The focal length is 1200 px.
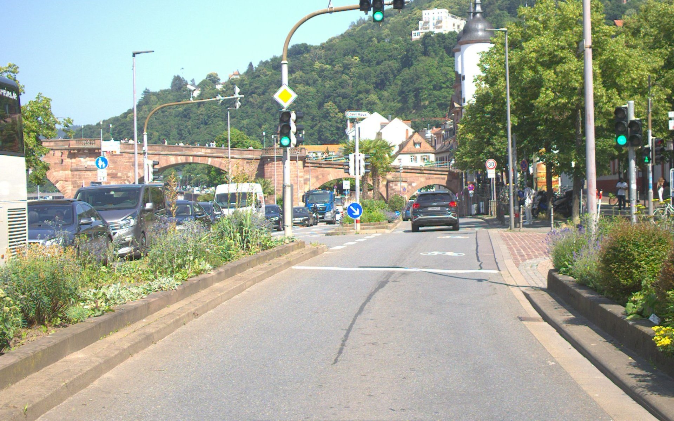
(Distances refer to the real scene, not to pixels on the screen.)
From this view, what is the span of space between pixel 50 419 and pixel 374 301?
8.34 m

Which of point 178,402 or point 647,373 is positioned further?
point 647,373

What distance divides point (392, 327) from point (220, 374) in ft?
11.5

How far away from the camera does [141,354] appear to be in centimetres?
1046

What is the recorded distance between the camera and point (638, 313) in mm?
11060

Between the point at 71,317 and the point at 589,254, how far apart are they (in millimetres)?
6784

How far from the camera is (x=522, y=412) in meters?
8.23

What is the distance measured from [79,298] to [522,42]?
42.4 m

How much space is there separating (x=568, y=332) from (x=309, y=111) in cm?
1536

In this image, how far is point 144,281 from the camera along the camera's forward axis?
15.5 meters

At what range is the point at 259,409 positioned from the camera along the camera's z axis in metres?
8.32

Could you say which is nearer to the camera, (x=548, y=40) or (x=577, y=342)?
(x=577, y=342)

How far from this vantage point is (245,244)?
20708 millimetres

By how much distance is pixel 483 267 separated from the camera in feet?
72.1

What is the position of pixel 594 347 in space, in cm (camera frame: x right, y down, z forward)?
(241, 130, 1114)

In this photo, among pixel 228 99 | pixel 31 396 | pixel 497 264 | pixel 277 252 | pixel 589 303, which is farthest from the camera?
pixel 228 99

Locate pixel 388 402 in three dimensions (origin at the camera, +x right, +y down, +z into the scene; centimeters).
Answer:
(38, 137, 844)

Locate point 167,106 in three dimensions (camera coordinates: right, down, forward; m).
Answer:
(-6.72, -3.96, 48.27)

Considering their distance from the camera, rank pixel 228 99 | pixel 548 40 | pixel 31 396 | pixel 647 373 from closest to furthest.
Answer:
pixel 31 396
pixel 647 373
pixel 548 40
pixel 228 99

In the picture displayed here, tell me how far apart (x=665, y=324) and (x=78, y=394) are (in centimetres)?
505

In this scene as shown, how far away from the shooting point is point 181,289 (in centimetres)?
1404

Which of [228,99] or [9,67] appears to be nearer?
[9,67]

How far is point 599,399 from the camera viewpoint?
28.5 feet
